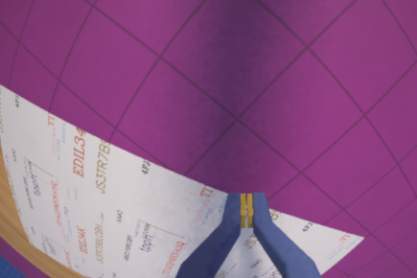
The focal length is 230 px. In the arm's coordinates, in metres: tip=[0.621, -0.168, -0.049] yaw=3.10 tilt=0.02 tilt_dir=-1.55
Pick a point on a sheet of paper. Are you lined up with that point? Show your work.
Sheet of paper: pixel (130, 211)
Going straight down, the gripper lands at: (246, 188)
Error right in the picture: about -0.075 m
Error up in the picture: about -0.020 m
Picture right, in the arm's axes = (cos(yaw), sin(yaw)) = (cos(3.10), sin(3.10)) = (-0.999, 0.042)
Picture up, in the arm's axes = (-sin(yaw), cos(yaw)) = (-0.042, -0.999)
Move = error right * picture right + error up * picture up = -0.075 * (-0.999, 0.042) + (-0.020) * (-0.042, -0.999) = (0.076, 0.017) m
Target = tip + move = (0.621, -0.168) + (0.076, 0.017) = (0.697, -0.151) m
Distance to move = sqrt(0.076^2 + 0.017^2) = 0.078 m
Lined up (within 0.02 m)? 0.078 >= 0.02, so no
